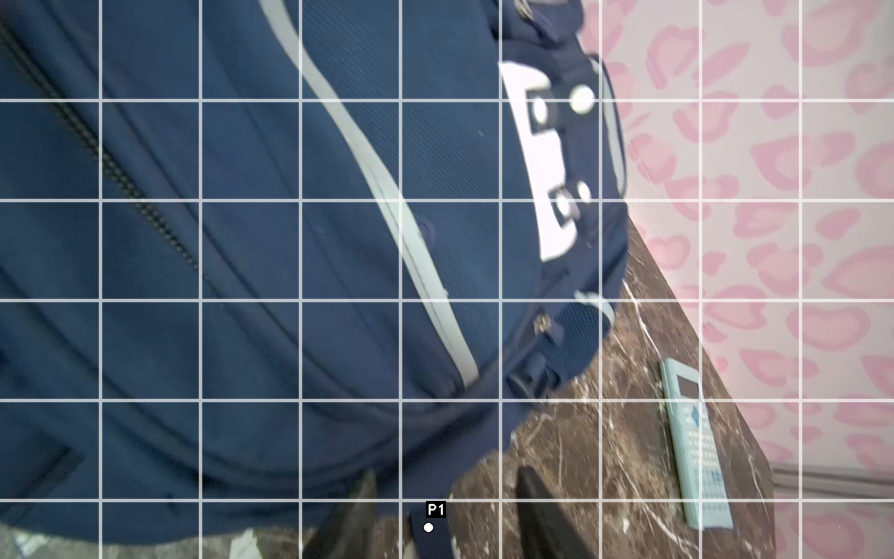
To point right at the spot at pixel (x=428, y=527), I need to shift 0.9 centimetres left and 10.6 centimetres down.
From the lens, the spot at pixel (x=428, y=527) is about 17.5 centimetres away.
